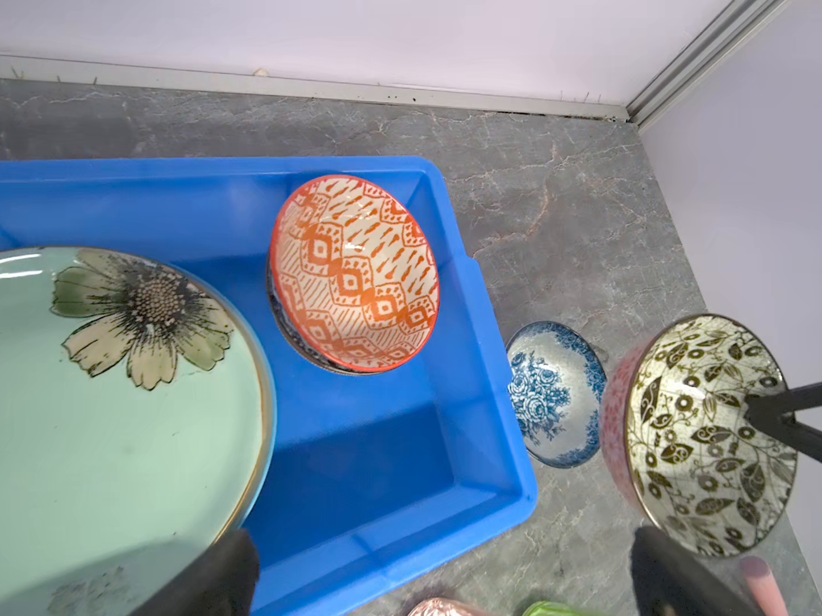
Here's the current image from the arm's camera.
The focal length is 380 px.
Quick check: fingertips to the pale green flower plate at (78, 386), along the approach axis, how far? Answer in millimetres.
Roughly 127 mm

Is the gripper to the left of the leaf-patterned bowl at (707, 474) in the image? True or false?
True

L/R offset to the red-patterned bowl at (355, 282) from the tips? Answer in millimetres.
58 mm left

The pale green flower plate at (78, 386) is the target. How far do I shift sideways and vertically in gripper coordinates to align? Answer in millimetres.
205 mm left, 37 mm down

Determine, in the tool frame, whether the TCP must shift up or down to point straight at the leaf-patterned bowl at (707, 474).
Down

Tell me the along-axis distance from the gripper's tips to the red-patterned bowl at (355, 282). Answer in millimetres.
Roughly 215 mm

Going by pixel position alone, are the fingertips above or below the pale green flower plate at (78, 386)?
Below

